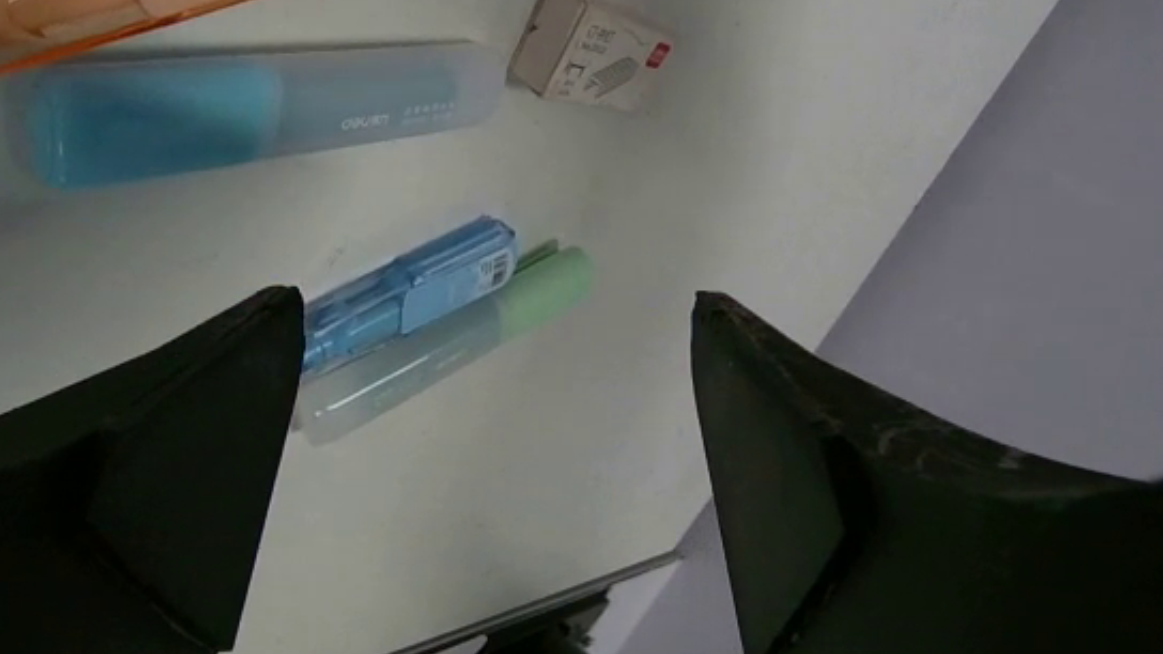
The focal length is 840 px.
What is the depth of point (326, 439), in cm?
26.1
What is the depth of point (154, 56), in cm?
16.5
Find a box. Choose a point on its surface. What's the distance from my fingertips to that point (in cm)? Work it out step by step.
Where the fingertips would meet: pixel (492, 308), depth ≈ 14.9 cm
Box: pixel (584, 54), depth ≈ 24.0 cm
Forward = object depth - fingertip depth = 24.0 - 14.9 = 9.1 cm
Right of the fingertips ≈ 2.3 cm
Down from the fingertips ≈ -6.2 cm
Distance = √(forward² + right² + down²) = √(9.1² + 2.3² + (-6.2)²) = 11.2 cm
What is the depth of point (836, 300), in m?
0.73
